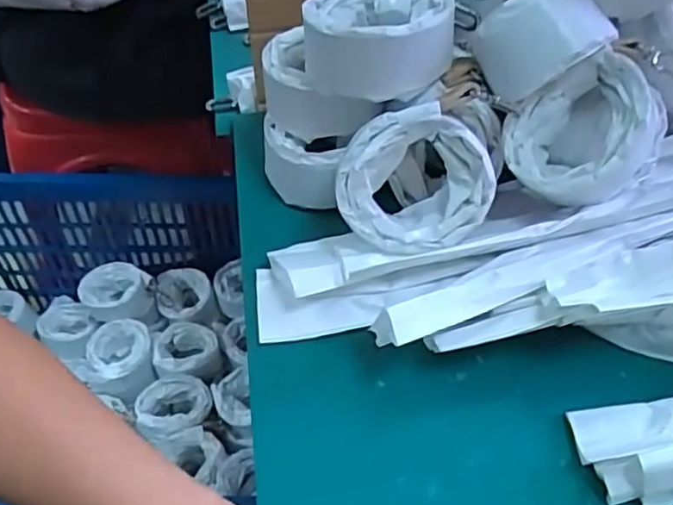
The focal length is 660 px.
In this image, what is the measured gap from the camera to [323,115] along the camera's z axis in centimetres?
46.1

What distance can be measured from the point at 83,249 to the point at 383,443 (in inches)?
32.99

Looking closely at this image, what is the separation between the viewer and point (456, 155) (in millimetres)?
425

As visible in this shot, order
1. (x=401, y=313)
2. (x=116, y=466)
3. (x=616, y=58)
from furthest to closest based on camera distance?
(x=616, y=58)
(x=401, y=313)
(x=116, y=466)

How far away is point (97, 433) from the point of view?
346mm

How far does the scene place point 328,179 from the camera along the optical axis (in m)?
0.485

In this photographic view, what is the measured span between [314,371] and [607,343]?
0.200 meters

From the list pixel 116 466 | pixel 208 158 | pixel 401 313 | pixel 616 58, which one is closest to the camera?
pixel 116 466

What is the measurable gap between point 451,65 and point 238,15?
32.8cm

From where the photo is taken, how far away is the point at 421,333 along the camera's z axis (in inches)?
15.27

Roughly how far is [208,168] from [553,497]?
75.4cm

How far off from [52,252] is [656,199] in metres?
0.954

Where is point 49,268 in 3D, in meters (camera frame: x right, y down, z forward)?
(-0.491, 0.027, 1.137)

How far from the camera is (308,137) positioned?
488 mm

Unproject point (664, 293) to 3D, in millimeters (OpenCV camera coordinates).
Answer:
(193, 24, 386)

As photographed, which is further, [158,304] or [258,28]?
[158,304]

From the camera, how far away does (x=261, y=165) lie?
53.7 centimetres

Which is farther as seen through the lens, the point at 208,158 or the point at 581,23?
the point at 208,158

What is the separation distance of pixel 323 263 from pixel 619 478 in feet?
0.717

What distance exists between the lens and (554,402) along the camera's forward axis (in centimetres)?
42.0

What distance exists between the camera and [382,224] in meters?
0.429

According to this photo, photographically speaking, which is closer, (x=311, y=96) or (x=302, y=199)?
(x=311, y=96)

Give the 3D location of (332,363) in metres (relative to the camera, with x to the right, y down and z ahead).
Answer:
(-0.003, 0.072, 0.432)
